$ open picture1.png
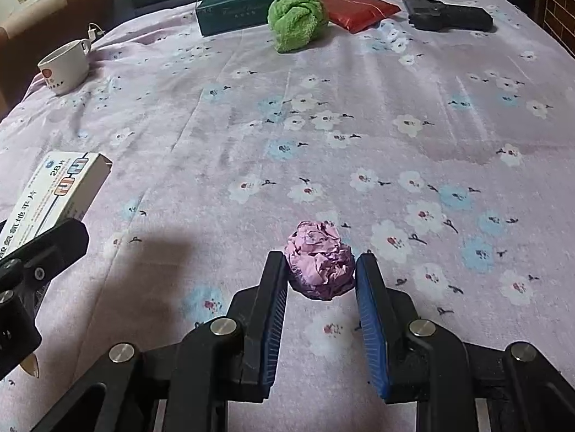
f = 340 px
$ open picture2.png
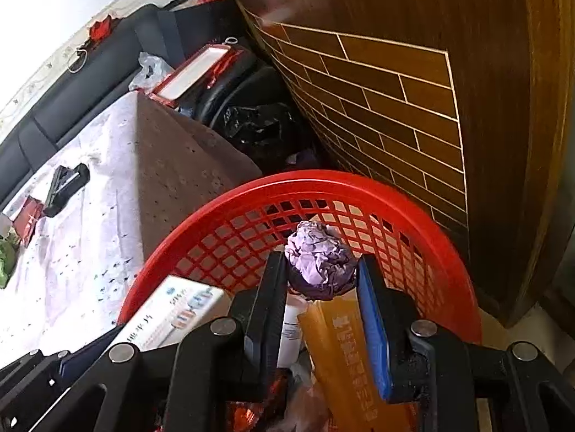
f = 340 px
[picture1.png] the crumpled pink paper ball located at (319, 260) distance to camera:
11 cm
